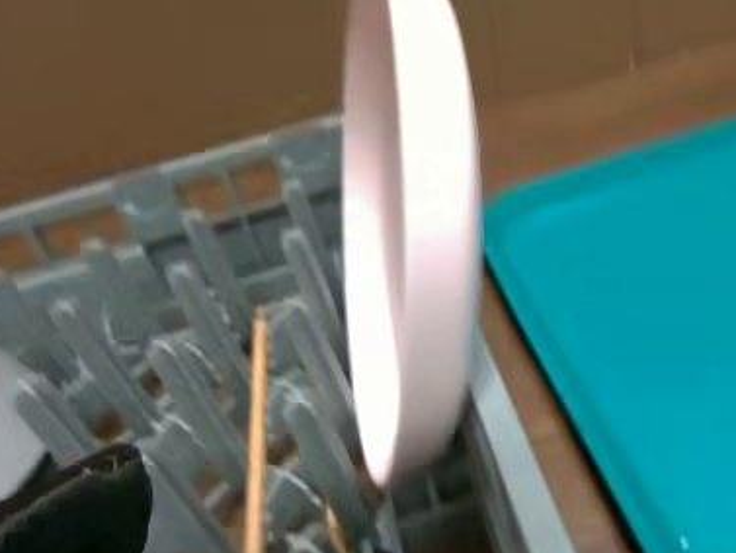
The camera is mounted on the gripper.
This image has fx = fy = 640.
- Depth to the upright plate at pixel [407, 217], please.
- Its depth is about 145 mm.
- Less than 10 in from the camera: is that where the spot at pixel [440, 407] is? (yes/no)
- yes
